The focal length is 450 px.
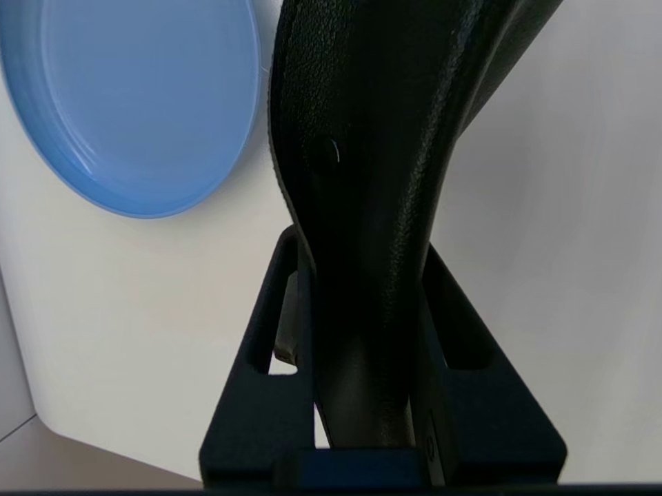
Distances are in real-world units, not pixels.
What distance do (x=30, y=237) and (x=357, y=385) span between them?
41.2cm

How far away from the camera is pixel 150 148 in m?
0.317

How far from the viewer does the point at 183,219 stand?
33.5 centimetres

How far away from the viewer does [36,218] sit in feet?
1.264

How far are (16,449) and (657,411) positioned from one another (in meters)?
0.571

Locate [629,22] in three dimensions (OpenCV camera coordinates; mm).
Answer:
(143, -108, 215)

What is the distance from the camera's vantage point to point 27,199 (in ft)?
1.251

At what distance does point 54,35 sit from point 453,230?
30.7 cm

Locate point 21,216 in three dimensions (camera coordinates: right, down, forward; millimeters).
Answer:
(-279, -28, 391)

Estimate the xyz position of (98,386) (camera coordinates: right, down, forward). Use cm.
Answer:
(-23.2, 13.8, 43.4)

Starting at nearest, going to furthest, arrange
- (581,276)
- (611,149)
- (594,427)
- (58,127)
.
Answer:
(611,149) < (581,276) < (594,427) < (58,127)

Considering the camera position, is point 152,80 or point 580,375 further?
point 152,80

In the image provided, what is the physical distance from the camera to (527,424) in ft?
0.213

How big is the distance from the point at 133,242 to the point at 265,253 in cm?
11.9

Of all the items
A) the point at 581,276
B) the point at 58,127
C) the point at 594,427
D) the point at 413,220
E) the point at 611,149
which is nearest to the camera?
the point at 413,220

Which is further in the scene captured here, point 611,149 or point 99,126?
point 99,126

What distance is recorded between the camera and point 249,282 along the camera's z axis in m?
0.335

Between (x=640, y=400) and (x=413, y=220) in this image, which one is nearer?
(x=413, y=220)

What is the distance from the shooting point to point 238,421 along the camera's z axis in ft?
0.215

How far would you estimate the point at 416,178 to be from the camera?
7.5 cm

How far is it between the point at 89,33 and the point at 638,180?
353 mm

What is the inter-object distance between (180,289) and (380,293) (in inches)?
12.01

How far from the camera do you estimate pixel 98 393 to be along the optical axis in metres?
0.438
